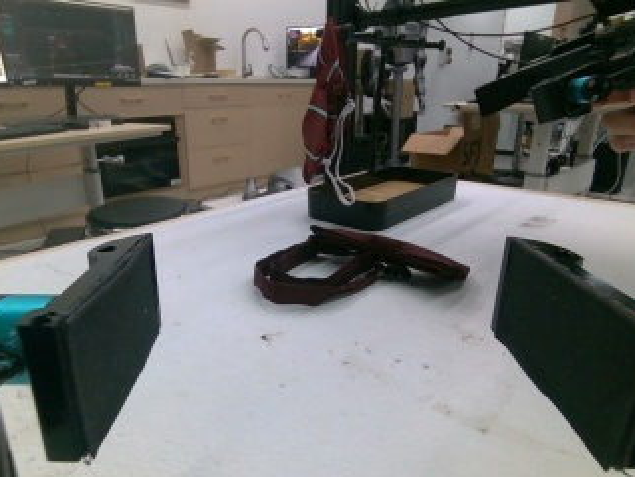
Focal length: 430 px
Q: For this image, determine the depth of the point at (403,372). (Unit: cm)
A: 22.2 centimeters.
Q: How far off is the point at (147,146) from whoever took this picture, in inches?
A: 106.6 inches.
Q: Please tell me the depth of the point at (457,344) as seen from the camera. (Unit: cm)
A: 24.7 centimeters.
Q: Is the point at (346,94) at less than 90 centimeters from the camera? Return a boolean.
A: True
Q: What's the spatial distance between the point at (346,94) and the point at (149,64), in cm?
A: 283.8 centimeters.
